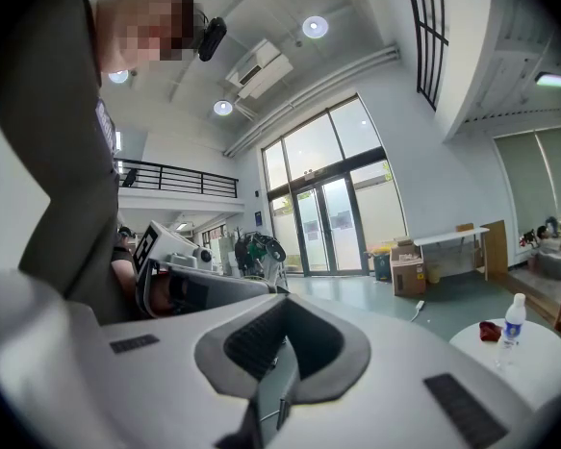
how far is the spot at column 304, row 156 from the spot at column 306, row 212 in real life
A rough figure will do.
149 cm
Which sits closer to the camera, the spot at column 192, row 215 or the spot at column 312, row 115, in this frame?
the spot at column 312, row 115
Okay, the spot at column 369, row 238 versus the spot at column 306, row 212: which one's closer to the camera?
the spot at column 369, row 238
How far into the scene is the spot at column 304, row 156, counting from the camera? A rough figure will do.
355 cm
From where this photo was taken, how far away is the spot at column 330, row 202? A rough figure will do.
325 cm
Tell me the distance from the viewpoint to the spot at column 304, row 96. A rough figure will do.
285 cm
Between the spot at column 192, row 215 and the spot at column 369, row 238, what's the distance? A rough figure will do.
499 cm
